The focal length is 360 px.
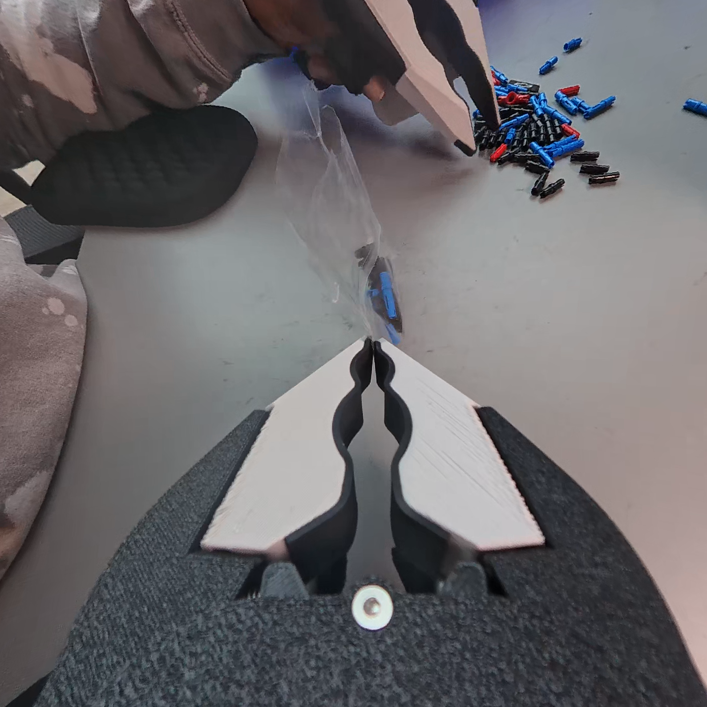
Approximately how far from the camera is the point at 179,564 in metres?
0.060

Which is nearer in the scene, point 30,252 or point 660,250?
point 660,250

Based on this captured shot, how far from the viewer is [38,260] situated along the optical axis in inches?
12.30

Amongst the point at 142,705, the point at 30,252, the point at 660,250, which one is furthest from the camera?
the point at 30,252

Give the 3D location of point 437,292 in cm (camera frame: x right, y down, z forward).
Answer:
(5.0, -3.4, 20.7)

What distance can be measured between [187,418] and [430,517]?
170 mm

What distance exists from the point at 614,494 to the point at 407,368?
109 millimetres

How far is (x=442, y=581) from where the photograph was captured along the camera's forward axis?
2.68 inches

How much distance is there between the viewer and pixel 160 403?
20.8 centimetres

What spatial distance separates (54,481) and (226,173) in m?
0.228

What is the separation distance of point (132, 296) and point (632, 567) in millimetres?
289

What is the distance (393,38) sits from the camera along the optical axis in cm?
20.9

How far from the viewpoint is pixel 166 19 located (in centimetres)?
26.6

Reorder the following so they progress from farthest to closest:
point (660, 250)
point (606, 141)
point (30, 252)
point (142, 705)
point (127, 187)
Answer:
point (30, 252), point (127, 187), point (606, 141), point (660, 250), point (142, 705)

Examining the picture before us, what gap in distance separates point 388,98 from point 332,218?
139mm

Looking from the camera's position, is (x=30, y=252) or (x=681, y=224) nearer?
(x=681, y=224)

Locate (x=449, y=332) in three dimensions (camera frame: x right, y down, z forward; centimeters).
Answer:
(5.3, -1.1, 19.3)

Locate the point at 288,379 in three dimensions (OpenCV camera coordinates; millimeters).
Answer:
(-35, 15, 199)

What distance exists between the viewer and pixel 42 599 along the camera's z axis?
166 millimetres

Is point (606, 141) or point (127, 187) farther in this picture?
point (127, 187)

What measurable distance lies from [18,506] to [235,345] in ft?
0.413

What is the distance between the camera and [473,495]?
0.227 ft

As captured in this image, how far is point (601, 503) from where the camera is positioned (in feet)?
0.452
